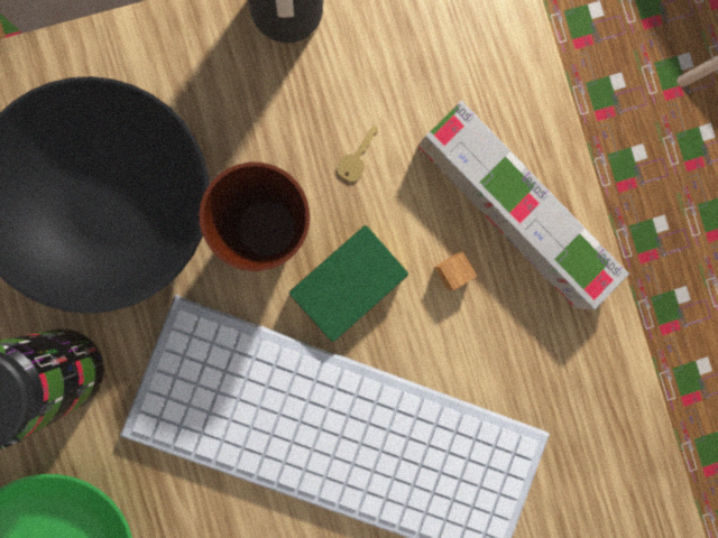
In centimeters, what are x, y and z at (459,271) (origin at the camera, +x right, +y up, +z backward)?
(8.8, -0.2, -53.6)

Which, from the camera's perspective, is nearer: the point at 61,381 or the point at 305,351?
the point at 61,381

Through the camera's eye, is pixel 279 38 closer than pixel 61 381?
No

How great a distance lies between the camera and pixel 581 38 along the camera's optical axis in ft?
4.907

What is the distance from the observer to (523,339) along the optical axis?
0.564 m

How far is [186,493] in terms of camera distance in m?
0.540

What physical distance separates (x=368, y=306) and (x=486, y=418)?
0.149m

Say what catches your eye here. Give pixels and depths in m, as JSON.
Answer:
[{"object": "cup", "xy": [255, 216], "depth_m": 0.544}, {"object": "keyboard", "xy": [330, 429], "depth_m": 0.533}, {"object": "key", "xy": [355, 160], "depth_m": 0.552}, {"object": "block", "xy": [456, 271], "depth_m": 0.535}]

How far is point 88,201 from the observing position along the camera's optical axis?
533 mm

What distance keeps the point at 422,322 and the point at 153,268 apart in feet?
0.795

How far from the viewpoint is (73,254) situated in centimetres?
52.6

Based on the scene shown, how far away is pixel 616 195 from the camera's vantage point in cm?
149.7

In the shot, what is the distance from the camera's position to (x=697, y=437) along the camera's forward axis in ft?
4.931

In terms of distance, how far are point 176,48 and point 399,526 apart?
0.470 meters

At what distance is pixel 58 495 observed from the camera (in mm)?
525

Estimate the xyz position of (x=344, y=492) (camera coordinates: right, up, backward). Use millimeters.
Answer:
(-12, -196, -533)

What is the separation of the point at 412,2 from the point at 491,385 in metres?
0.361
